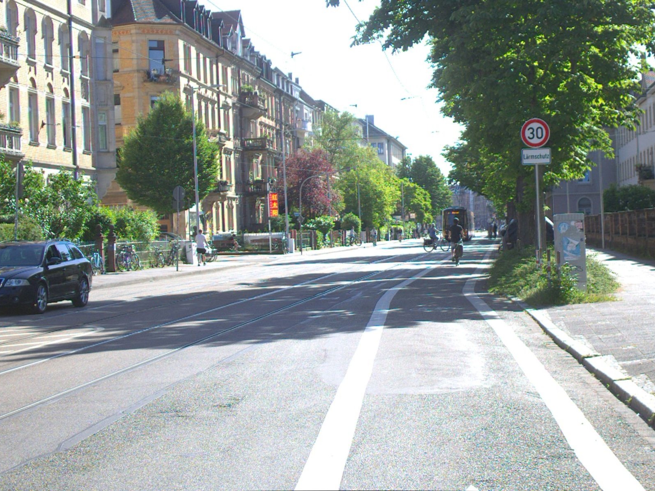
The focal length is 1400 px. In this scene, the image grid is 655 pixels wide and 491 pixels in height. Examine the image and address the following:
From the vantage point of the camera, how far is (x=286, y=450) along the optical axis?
32.2ft

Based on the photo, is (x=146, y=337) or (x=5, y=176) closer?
(x=146, y=337)

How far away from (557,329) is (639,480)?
36.7 ft

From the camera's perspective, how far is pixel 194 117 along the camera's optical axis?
79.1 m

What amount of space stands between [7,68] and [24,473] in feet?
171

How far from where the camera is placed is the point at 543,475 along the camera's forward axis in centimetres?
879

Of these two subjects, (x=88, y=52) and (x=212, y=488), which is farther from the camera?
(x=88, y=52)

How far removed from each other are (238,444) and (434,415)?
1858 millimetres

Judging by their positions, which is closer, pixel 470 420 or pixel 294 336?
pixel 470 420

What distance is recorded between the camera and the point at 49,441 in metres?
10.4

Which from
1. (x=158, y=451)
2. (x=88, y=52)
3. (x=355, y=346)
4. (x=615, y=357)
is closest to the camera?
(x=158, y=451)

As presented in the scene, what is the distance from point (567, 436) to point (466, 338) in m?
7.80

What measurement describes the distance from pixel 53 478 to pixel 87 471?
0.23 metres

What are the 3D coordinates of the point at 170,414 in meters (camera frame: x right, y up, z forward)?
(-1.32, -1.40, 11.77)

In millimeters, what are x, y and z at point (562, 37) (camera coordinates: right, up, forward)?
(5029, 4437, 29948)

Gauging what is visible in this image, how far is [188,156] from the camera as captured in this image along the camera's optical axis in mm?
77884

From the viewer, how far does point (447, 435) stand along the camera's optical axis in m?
10.3

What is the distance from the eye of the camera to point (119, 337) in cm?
2074

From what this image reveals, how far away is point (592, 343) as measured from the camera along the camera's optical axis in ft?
56.7

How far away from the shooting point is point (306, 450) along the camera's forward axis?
385 inches

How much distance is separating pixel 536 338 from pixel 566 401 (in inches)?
253

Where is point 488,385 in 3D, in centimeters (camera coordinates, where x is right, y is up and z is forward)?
(151, -131, 1314)

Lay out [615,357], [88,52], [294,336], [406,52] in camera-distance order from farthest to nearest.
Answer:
[88,52] > [406,52] > [294,336] > [615,357]
